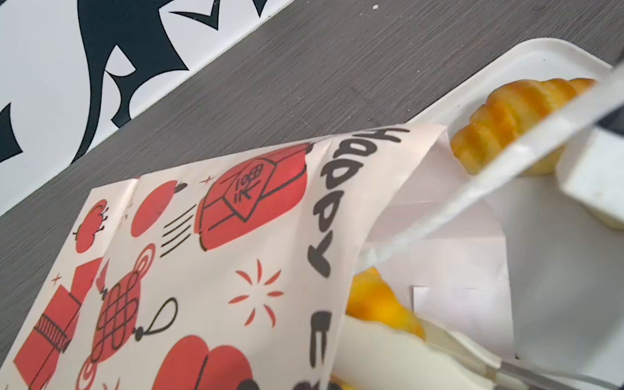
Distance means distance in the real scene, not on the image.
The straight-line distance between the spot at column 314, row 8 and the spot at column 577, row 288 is 0.414 metres.
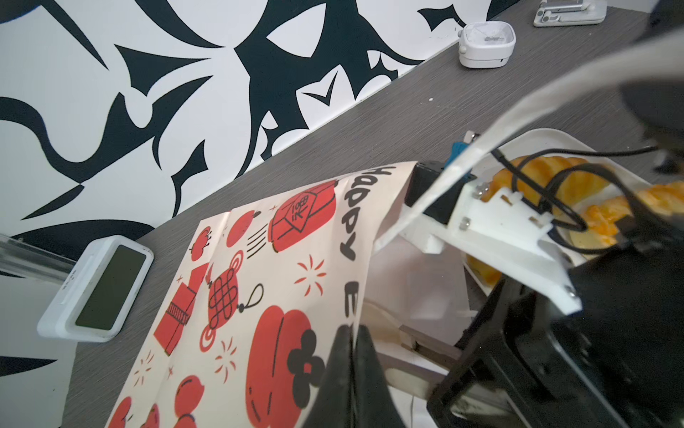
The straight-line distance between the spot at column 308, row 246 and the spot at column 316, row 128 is 0.447 metres.
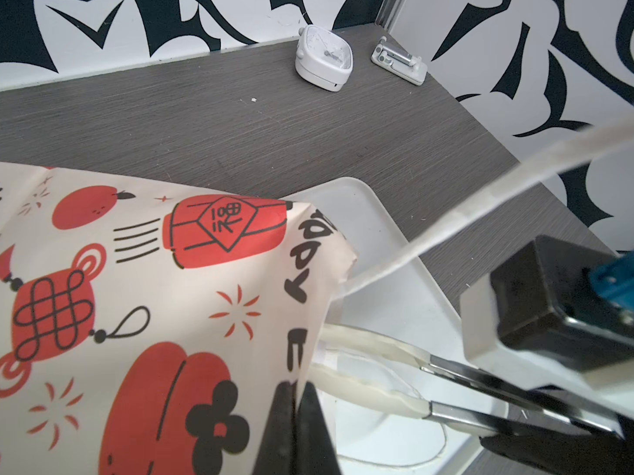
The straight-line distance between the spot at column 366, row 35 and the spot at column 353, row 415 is 0.656 metres.
